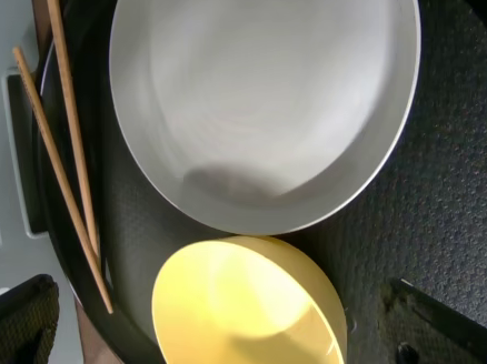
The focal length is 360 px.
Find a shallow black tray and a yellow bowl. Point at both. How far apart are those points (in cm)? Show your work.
Shallow black tray: pixel (457, 224), depth ≈ 16.7 cm
Yellow bowl: pixel (247, 306), depth ≈ 23.9 cm
Difference in the image plane ≈ 11.3 cm
Depth difference = 23.9 − 16.7 = 7.2 cm
Distance = √(difference in the image plane² + depth difference²) = √(11.3² + 7.2²) = 13.4 cm
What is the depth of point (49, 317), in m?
0.091
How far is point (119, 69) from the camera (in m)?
0.244
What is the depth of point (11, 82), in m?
0.305
